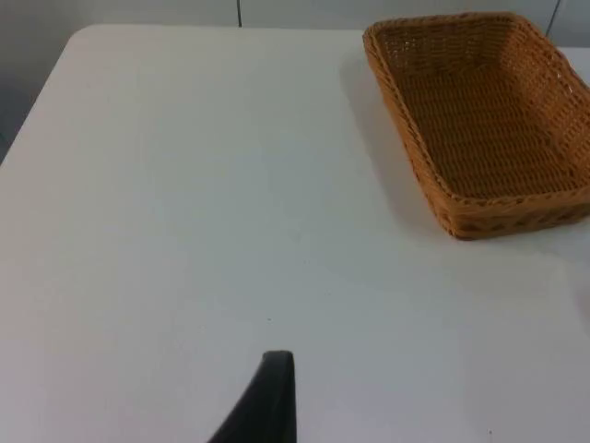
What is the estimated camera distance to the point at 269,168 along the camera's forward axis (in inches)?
23.32

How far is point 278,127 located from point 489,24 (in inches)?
11.08

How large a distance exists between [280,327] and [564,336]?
0.230 metres

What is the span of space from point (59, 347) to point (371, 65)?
43.5cm

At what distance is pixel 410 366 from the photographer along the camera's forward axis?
0.442m

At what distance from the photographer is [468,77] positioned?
27.07 inches

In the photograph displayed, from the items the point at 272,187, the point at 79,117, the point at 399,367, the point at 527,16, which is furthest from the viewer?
the point at 527,16

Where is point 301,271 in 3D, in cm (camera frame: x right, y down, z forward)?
(0.3, 3.6, 50.2)

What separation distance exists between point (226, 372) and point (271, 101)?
0.352 meters

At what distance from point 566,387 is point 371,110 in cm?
36.4

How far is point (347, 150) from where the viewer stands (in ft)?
2.005

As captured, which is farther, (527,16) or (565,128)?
(527,16)

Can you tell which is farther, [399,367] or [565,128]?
[565,128]

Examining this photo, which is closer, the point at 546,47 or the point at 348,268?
the point at 348,268

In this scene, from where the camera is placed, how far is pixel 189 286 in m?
0.491

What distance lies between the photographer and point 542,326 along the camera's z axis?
0.467m

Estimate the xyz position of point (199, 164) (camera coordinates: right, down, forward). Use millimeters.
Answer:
(-104, -70, 595)

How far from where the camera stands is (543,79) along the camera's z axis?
645 mm

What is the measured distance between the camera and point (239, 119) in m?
0.647

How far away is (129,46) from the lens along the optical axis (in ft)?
2.453

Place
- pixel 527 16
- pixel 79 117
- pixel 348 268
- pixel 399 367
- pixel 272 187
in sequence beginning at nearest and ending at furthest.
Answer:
pixel 399 367
pixel 348 268
pixel 272 187
pixel 79 117
pixel 527 16

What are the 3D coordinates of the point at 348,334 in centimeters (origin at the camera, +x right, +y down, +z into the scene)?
(4.0, 8.4, 46.0)

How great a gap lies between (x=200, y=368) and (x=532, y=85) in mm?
494
